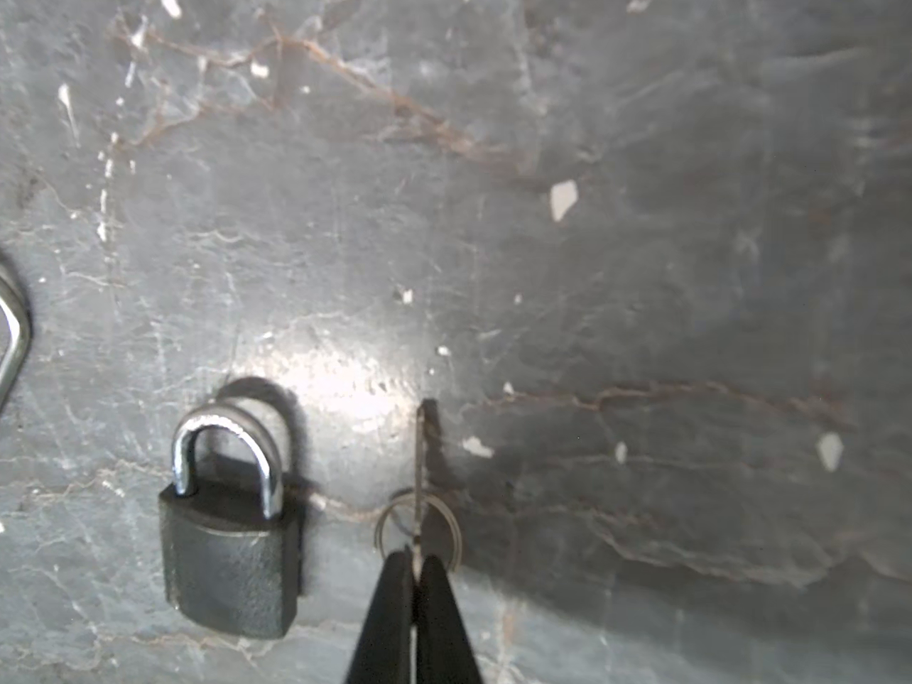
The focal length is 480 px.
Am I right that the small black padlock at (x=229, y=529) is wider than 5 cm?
No

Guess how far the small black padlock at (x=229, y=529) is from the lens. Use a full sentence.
In this image, the depth of the small black padlock at (x=229, y=529) is roughly 10.2 cm.

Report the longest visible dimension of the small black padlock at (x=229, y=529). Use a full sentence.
Physically, the small black padlock at (x=229, y=529) is about 5.0 cm in length.

